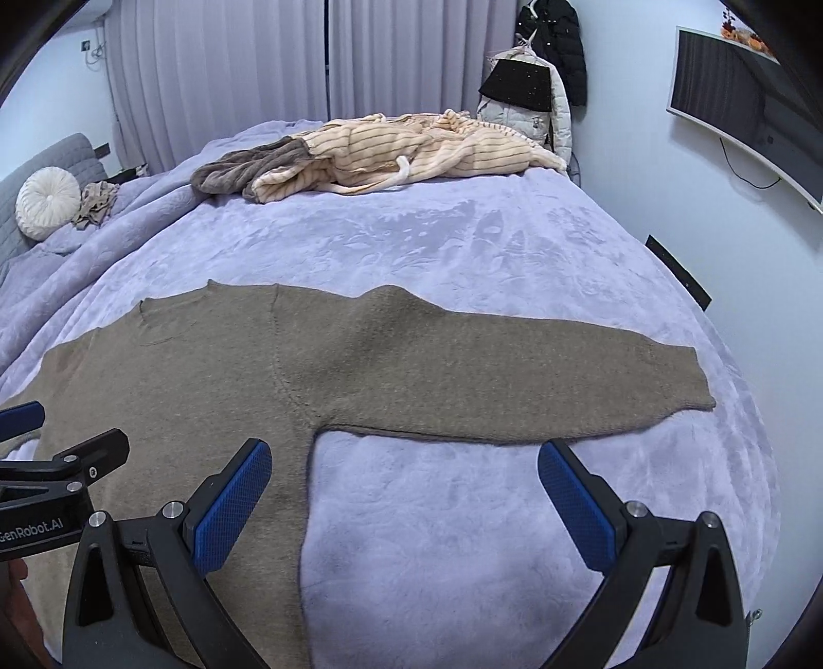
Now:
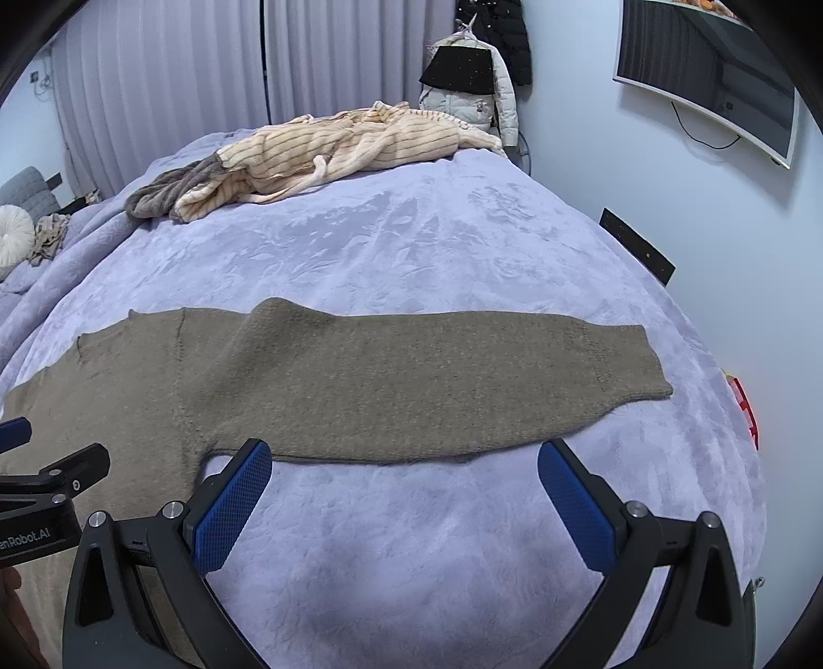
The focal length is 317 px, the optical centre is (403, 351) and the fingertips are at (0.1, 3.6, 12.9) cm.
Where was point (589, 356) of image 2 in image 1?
[655, 368]
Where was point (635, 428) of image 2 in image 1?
[688, 430]
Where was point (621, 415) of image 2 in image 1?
[678, 419]
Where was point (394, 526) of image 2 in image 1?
[511, 498]
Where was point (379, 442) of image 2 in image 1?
[500, 424]
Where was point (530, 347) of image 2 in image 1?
[611, 355]
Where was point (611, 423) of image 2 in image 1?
[671, 424]
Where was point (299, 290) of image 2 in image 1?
[402, 282]
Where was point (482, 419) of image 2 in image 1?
[579, 410]
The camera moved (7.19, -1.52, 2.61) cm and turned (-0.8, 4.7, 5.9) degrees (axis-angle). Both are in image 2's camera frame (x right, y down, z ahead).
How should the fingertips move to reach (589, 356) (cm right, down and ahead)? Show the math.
In image 1: (655, 368)
Lens distortion: too large to triangulate
Depth by eye ≈ 22.9 cm
Right of the camera ≈ 15.4 cm
Down from the camera ≈ 0.4 cm
From the fingertips = (right, down, depth) − fingertips = (15.4, 0.4, 22.9) − (0.1, 3.6, 12.9) = (15.3, -3.2, 10.0) cm
Between the fingers? no
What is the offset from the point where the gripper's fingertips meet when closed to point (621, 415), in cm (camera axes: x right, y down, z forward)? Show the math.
In image 1: (678, 419)
Lens distortion: significant, but it mostly cancels in the depth
Corrected for the turn = (678, 419) rotated by (0.8, -4.7, -5.9) degrees = (640, 385)
Disparity in y = 385 − 415 = -30 px
Pixels from centre = 385 − 351 = 34 px
Depth = (focal length × move down − pixels from centre × move ahead) / disparity = (317 × (-1.52) − 34 × 2.61) / (-30) = (-481.84 − 88.74) / (-30) = -570.58 / (-30) = 19.0 cm
Right of the camera ≈ 16.1 cm
Down from the camera ≈ 4.7 cm
From the fingertips = (right, down, depth) − fingertips = (16.1, 4.7, 19.0) − (0.1, 3.6, 12.9) = (16.0, 1.1, 6.1) cm
Between the fingers? no
